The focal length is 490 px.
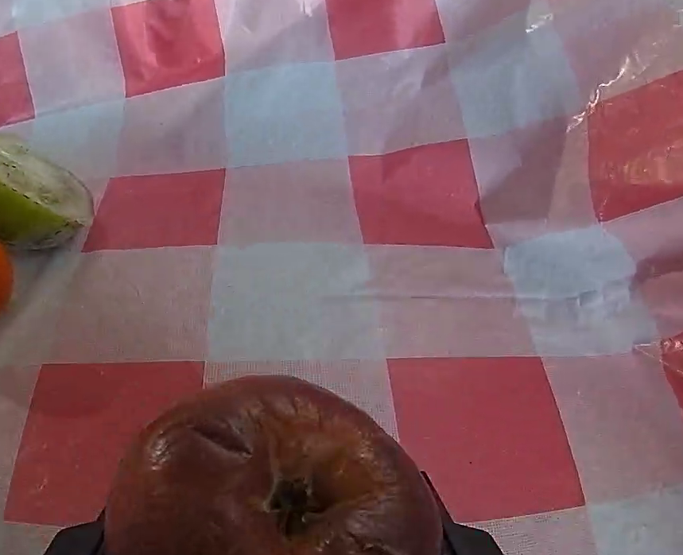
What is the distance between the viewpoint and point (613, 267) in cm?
16.6

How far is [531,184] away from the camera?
0.625ft

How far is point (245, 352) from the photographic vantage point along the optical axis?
0.491 feet

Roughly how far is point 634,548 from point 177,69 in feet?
0.936

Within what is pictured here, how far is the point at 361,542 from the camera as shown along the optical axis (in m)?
0.063

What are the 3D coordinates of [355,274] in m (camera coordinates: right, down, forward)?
(0.005, -0.001, 0.180)

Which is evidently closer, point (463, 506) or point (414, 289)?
point (463, 506)

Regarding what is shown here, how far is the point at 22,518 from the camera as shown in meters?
0.100

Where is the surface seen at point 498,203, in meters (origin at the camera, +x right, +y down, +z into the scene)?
(0.068, -0.034, 0.204)

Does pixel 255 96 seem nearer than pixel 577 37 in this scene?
No

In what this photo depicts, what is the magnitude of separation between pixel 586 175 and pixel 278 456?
0.158 meters

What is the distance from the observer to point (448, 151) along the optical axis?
0.213 m

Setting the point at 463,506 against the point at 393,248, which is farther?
the point at 393,248

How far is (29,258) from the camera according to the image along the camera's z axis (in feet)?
0.570

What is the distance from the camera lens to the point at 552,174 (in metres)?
0.182

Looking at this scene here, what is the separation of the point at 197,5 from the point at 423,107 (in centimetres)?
12.4

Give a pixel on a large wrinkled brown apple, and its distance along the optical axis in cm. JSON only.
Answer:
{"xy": [277, 533], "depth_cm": 6.3}

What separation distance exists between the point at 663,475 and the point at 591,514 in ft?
0.119
